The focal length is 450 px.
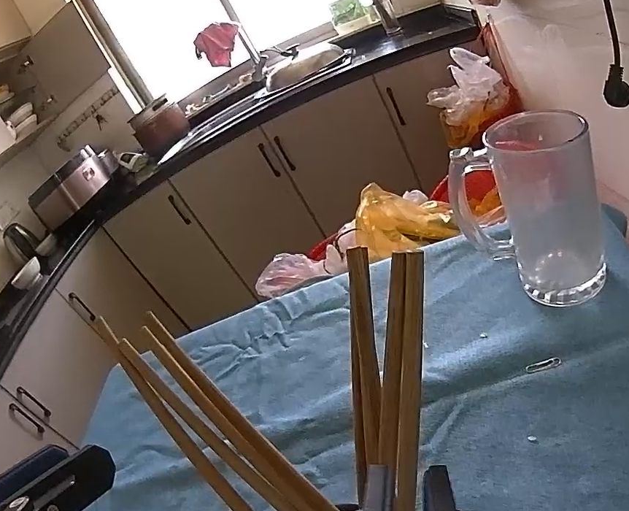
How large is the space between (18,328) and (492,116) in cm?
140.2

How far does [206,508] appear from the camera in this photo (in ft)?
1.135

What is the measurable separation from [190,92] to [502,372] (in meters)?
1.951

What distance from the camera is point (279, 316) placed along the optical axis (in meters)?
0.512

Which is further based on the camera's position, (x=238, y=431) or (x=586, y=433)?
(x=586, y=433)

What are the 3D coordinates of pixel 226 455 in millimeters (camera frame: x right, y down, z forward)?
(-41, 84, 179)

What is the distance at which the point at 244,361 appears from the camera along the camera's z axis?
1.575ft

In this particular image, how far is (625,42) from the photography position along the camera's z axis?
38.7cm

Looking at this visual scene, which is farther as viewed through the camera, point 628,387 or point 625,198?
point 625,198

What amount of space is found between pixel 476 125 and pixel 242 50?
1.098 meters

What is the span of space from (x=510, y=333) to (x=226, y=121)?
136.0 cm

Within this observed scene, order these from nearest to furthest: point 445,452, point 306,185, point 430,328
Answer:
point 445,452
point 430,328
point 306,185

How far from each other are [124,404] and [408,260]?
53.0 centimetres

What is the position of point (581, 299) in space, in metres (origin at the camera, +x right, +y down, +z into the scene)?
(0.221, 0.029, 0.325)

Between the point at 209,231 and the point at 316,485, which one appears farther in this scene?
the point at 209,231

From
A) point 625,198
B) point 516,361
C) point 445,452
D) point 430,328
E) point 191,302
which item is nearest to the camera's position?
point 445,452

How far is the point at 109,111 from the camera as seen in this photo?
1849mm

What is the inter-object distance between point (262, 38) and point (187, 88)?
0.414m

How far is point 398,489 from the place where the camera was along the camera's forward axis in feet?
0.457

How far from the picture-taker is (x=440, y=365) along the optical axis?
34.3 centimetres

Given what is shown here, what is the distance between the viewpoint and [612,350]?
27.6 cm

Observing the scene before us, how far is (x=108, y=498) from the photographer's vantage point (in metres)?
0.417

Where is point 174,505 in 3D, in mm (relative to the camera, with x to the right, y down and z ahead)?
(-144, 225, 365)
